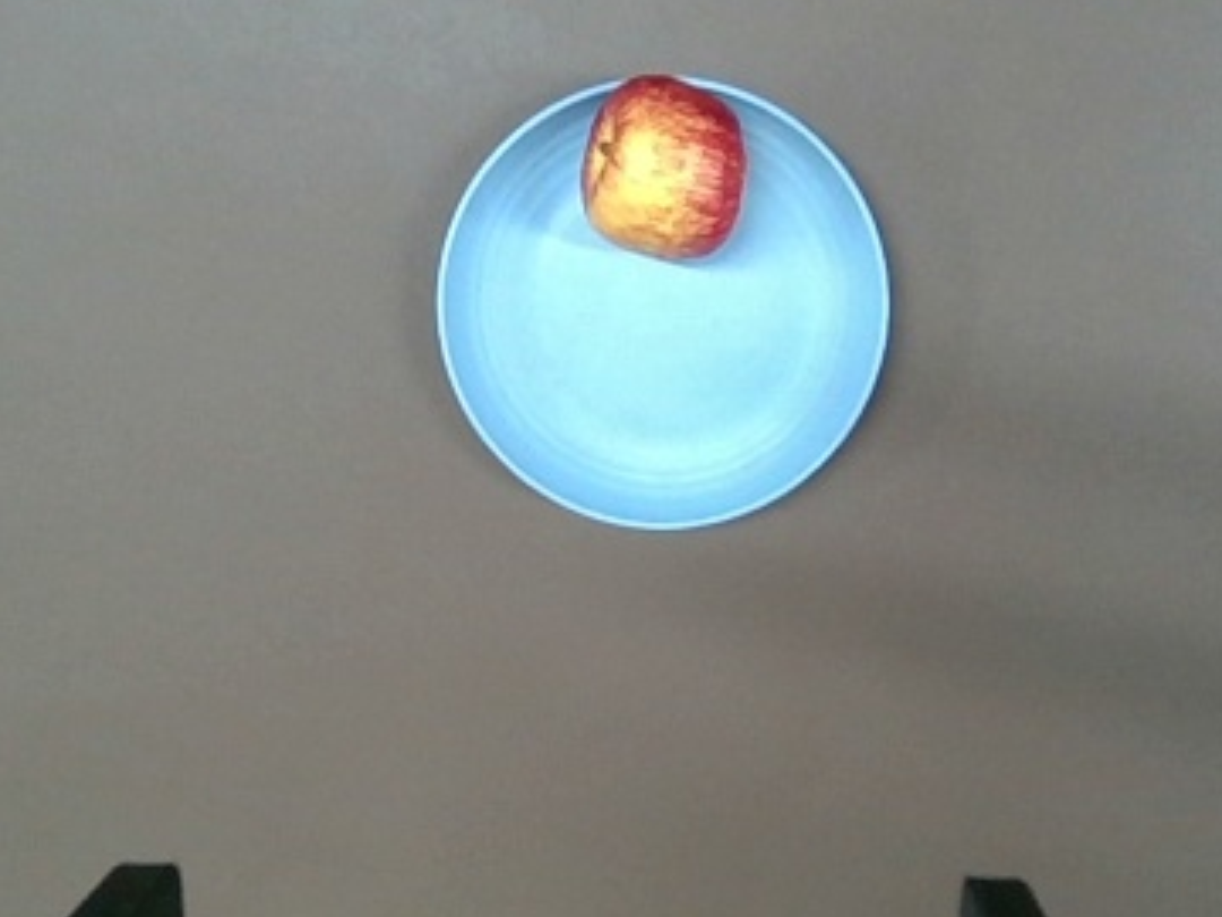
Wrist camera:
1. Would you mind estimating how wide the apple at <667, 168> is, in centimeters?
About 6.6 cm
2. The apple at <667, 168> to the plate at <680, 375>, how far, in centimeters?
About 11.2 cm
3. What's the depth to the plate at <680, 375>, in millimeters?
About 611 mm
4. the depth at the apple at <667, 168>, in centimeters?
About 53.2 cm
